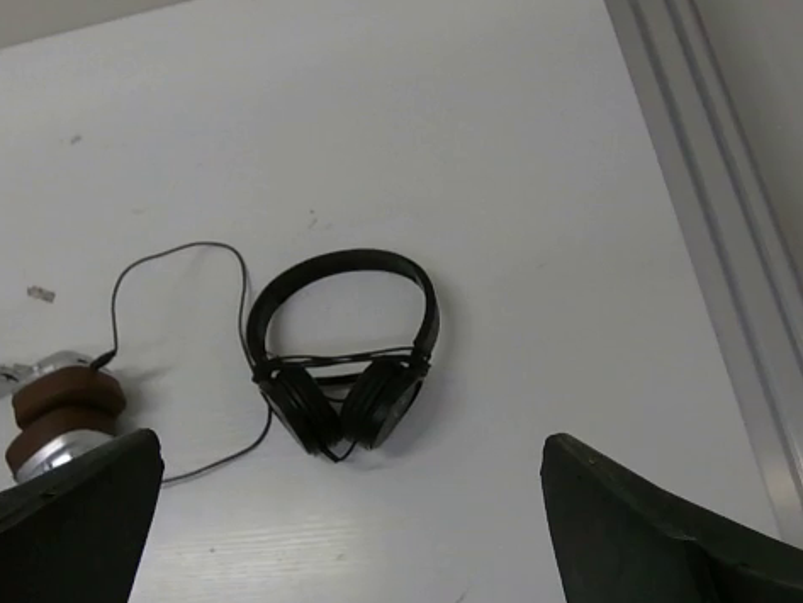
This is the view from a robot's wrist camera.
Looking down the gripper's axis, how far ahead of the tips is the small all-black headphone at (x=382, y=393)?
A. 198 mm
B. 96 mm
-> A
Need the left-right offset of the small all-black headphone at (x=382, y=393) wrt the fingertips.
-> 11 mm right
